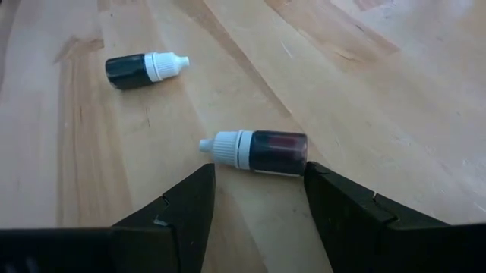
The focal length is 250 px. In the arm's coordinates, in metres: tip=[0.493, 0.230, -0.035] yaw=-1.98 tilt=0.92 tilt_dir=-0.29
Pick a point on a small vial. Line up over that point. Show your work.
Small vial: pixel (260, 151)
Spot straight below the gripper: (265, 176)
Gap right in the picture ≈ 0.002 m
Gap up in the picture ≈ -0.007 m, ignoring height (the point only appears above the landing spot because of the viewpoint)
Picture right, in the arm's axes = (cos(yaw), sin(yaw)) = (cos(-1.98), sin(-1.98)) = (-0.398, -0.917)
Picture up, in the arm's axes = (-sin(yaw), cos(yaw)) = (0.917, -0.398)
Move = gap right · picture right + gap up · picture up = 0.002 · (-0.398, -0.917) + (-0.007) · (0.917, -0.398) = (-0.007, 0.001) m
Target = tip + move = (0.493, 0.230) + (-0.007, 0.001) = (0.486, 0.231) m
Distance to move = √((-0.007)² + 0.001²) = 0.007 m
Lined up to begin with (within 0.02 m)? 0.007 < 0.02, so yes
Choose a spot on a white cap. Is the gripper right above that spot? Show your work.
White cap: pixel (164, 64)
Spot straight below the gripper: (265, 176)
Gap right in the picture ≈ -0.035 m
Gap up in the picture ≈ 0.033 m
Picture right, in the arm's axes = (cos(yaw), sin(yaw)) = (cos(-1.98), sin(-1.98)) = (-0.398, -0.917)
Picture up, in the arm's axes = (-sin(yaw), cos(yaw)) = (0.917, -0.398)
Move = gap right · picture right + gap up · picture up = -0.035 · (-0.398, -0.917) + 0.033 · (0.917, -0.398) = (0.044, 0.019) m
Target = tip + move = (0.493, 0.230) + (0.044, 0.019) = (0.537, 0.249) m
Distance to move = √(0.044² + 0.019²) = 0.048 m
Lined up (within 0.02 m)? 0.048 ≥ 0.02, so no
